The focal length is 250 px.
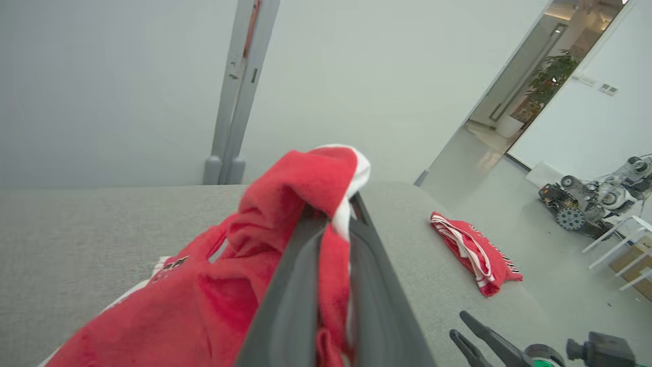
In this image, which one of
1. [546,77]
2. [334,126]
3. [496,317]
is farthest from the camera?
[546,77]

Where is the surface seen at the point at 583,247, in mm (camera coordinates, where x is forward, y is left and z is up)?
(2271, -2496, -705)

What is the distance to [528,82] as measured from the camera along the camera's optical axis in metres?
3.617

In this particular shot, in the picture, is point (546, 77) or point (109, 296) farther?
point (546, 77)

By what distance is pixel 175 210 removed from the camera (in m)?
0.350

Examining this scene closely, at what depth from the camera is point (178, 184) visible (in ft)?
2.241

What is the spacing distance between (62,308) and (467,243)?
2.088 feet

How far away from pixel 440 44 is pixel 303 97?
50.5cm

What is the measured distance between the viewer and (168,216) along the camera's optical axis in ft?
1.100

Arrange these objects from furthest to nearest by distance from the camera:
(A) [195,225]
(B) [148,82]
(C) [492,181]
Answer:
1. (C) [492,181]
2. (B) [148,82]
3. (A) [195,225]

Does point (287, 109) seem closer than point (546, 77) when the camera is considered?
Yes

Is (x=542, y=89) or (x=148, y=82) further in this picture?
(x=542, y=89)

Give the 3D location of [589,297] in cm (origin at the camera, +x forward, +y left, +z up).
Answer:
(162.0, -185.2, -86.1)

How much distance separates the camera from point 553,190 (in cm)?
272.4

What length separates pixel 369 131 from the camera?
91.4 centimetres

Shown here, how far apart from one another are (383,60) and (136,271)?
0.769 meters

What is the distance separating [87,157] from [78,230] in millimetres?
380

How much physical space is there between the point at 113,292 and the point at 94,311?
0.021 meters

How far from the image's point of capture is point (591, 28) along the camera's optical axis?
3003mm

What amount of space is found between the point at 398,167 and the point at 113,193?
1.036m

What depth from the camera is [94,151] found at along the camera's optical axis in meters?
0.538

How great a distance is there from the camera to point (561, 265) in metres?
1.830

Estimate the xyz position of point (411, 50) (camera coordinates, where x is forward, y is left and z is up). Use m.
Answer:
(0.778, -0.274, 0.393)
